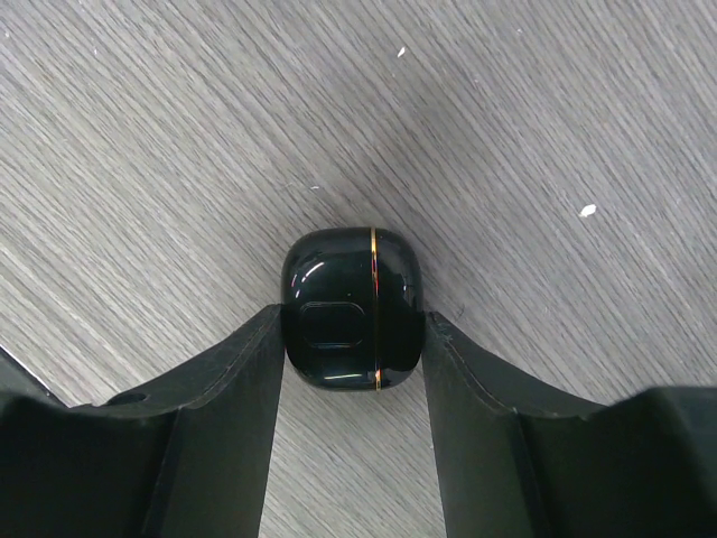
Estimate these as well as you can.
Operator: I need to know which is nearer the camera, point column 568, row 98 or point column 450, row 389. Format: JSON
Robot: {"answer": "point column 450, row 389"}
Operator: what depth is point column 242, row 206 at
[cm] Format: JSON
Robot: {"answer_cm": 14.5}
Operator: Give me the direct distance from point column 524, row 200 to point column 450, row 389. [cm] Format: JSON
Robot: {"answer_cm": 7.7}
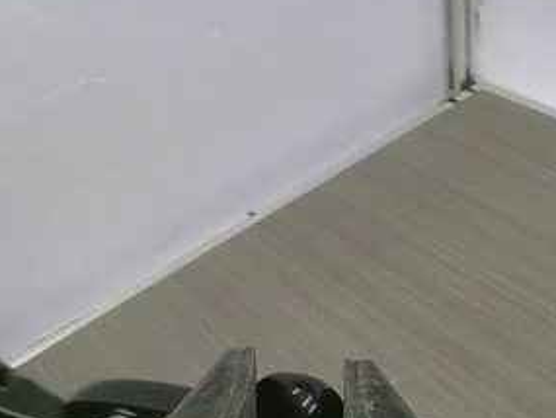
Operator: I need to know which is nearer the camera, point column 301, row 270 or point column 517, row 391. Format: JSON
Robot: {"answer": "point column 517, row 391"}
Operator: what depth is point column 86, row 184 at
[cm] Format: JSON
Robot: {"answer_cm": 71.5}
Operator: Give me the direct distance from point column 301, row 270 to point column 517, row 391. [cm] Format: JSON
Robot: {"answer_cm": 22.5}
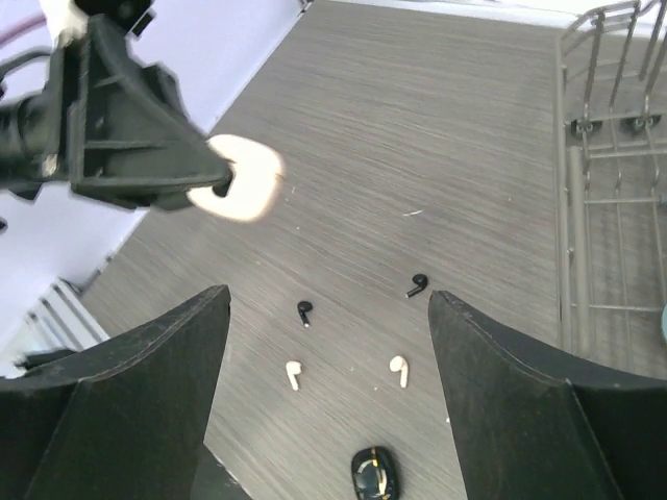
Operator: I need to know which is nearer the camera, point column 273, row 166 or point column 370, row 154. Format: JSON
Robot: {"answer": "point column 273, row 166"}
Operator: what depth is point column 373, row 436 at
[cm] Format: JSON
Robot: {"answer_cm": 41.7}
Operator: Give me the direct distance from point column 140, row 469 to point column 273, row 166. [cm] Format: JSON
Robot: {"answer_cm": 16.8}
